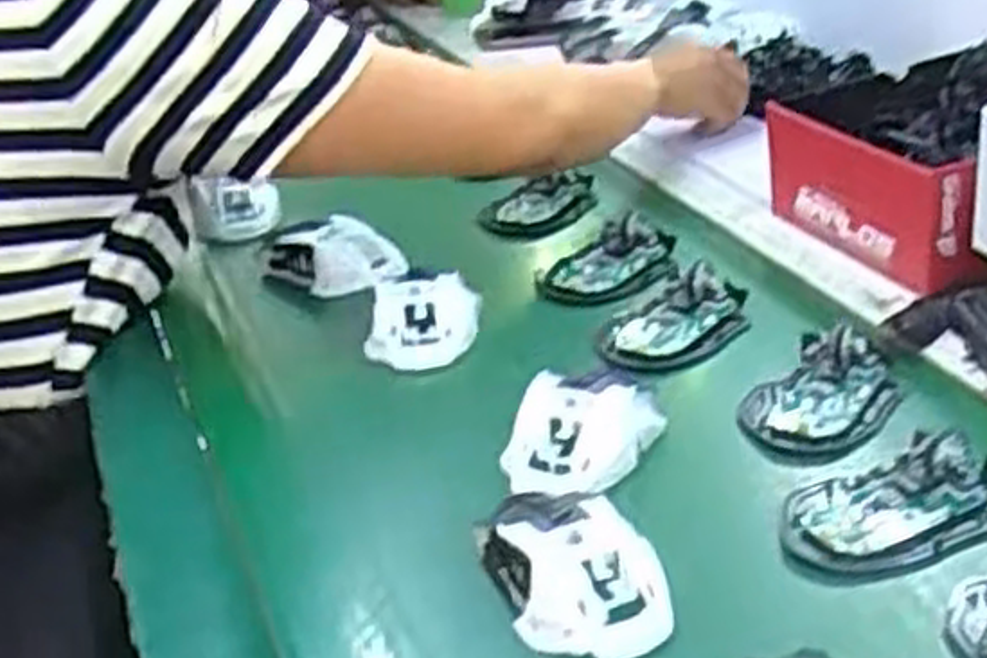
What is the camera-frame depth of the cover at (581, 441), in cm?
66.8
